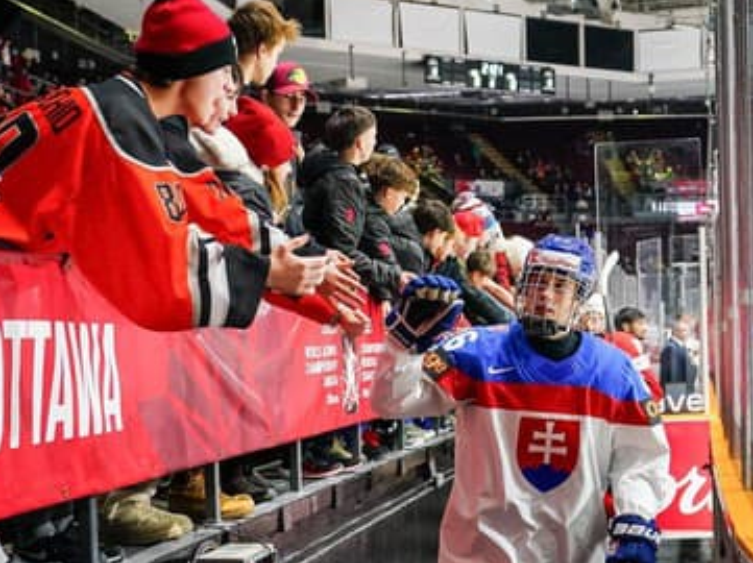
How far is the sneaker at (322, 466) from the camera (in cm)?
559.2
